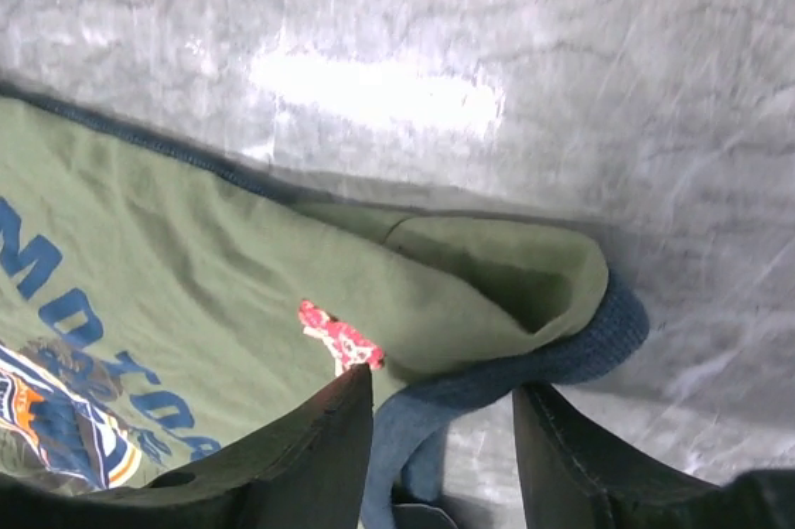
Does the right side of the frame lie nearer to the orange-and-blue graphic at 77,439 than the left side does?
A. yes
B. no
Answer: B.
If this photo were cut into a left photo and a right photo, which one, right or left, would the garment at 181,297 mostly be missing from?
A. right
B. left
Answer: A.
